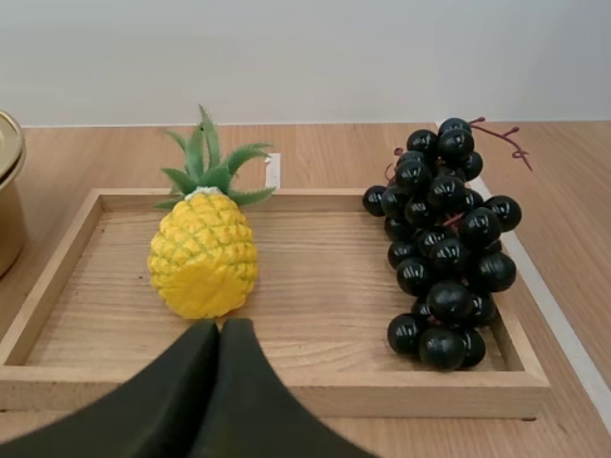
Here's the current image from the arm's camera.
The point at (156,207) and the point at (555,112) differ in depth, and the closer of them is the point at (156,207).
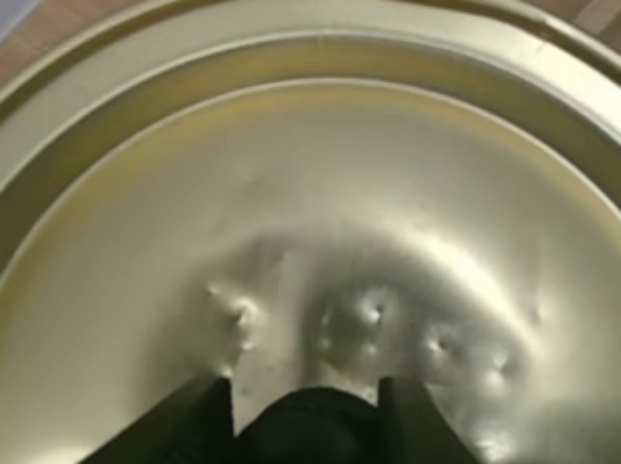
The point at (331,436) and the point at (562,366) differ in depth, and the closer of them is the point at (331,436).
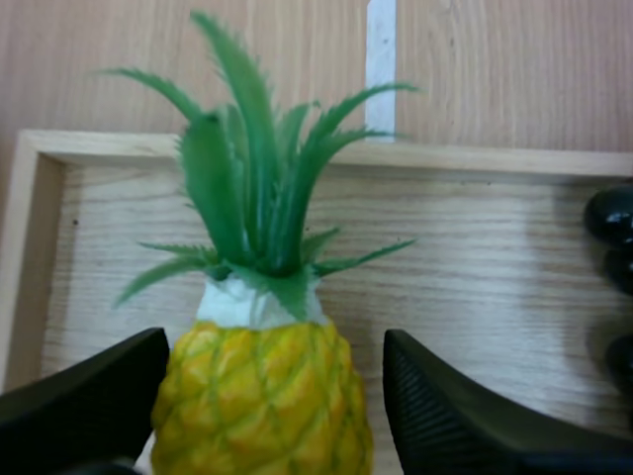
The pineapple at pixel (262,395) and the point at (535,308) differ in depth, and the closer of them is the pineapple at pixel (262,395).
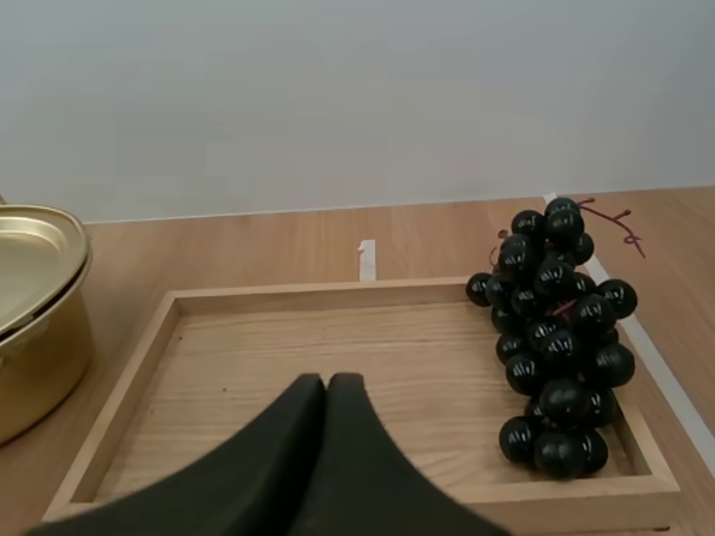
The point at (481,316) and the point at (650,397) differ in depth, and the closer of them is the point at (650,397).
